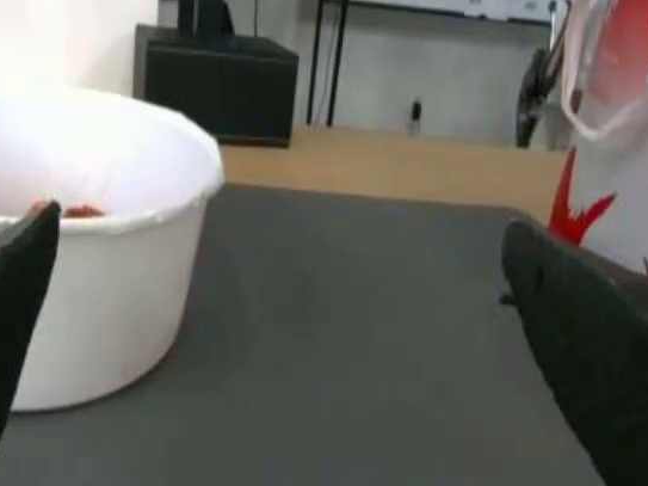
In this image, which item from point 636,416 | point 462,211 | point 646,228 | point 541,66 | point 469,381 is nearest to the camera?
point 636,416

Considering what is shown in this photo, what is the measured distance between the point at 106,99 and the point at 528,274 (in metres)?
0.396

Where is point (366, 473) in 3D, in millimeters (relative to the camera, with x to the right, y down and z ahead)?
(22, 95, 326)

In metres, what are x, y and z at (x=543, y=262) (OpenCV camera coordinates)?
(0.041, 0.003, 0.118)

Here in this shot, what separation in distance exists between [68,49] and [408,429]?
0.673 meters

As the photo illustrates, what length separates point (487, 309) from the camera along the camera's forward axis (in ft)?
1.674

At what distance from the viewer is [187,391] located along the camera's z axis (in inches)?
13.57

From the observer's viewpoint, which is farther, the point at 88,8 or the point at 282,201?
the point at 88,8

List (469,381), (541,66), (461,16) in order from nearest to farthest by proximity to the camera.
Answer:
1. (469,381)
2. (541,66)
3. (461,16)

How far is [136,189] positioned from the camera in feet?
1.418

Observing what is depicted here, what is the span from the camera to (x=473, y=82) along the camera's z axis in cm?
349.7

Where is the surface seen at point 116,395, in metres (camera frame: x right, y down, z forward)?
(-0.122, 0.067, 0.325)

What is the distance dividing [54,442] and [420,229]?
426mm

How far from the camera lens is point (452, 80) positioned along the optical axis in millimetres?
3459

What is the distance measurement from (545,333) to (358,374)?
286 mm

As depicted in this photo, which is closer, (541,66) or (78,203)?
(78,203)

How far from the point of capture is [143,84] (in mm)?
692

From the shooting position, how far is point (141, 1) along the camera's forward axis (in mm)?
805

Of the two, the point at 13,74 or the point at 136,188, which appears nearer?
the point at 136,188

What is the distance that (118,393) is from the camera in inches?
12.87

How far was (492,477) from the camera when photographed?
346 millimetres

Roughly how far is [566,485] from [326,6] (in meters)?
2.793

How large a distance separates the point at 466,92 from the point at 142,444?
3.410m
